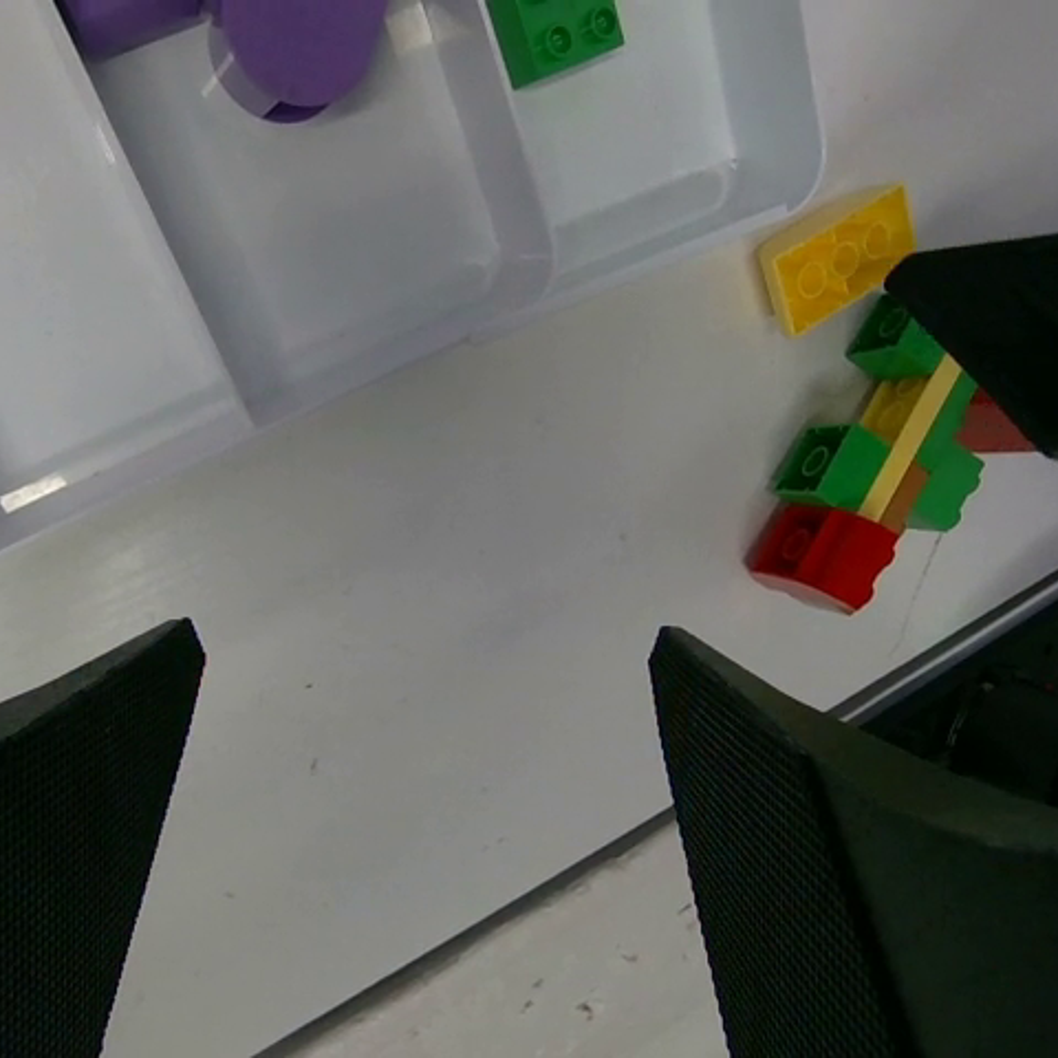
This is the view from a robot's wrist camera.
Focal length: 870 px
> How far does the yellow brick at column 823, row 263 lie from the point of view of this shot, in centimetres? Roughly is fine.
approx. 31 centimetres
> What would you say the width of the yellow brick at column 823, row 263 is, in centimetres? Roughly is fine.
approx. 4 centimetres
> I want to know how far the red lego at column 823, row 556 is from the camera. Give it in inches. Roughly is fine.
approx. 13 inches
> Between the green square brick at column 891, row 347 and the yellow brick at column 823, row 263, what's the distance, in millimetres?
approx. 48 millimetres
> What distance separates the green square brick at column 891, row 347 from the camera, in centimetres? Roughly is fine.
approx. 33 centimetres
